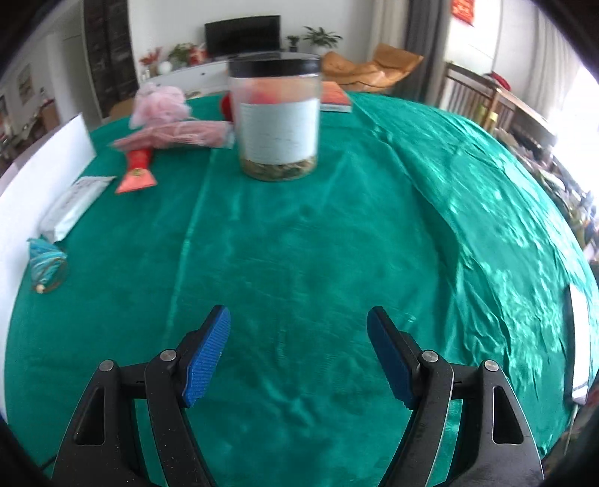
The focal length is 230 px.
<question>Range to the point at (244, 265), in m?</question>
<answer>Around 0.144 m.</answer>
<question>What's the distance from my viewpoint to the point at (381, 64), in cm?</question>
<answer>Close to 154.6 cm.</answer>
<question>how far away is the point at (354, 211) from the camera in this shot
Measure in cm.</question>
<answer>17.7 cm, roughly.</answer>
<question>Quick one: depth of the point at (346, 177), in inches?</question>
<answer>About 8.1 in from the camera.</answer>
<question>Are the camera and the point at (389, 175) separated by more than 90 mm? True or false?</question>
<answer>True.</answer>
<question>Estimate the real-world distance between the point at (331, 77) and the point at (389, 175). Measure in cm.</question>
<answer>They're about 179.5 cm apart.</answer>
